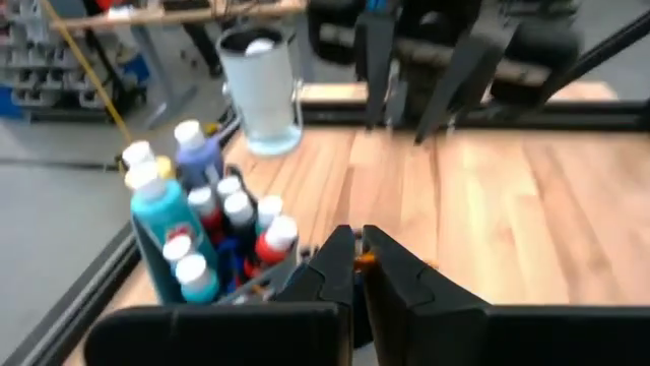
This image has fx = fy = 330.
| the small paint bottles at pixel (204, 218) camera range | 15.0 inches. |
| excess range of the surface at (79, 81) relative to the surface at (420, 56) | 85.7 inches. |
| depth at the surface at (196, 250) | 13.1 inches. |
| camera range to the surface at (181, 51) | 142.6 inches. |
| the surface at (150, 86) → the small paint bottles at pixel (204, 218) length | 126.0 inches. |
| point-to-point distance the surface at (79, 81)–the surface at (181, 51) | 55.7 inches. |
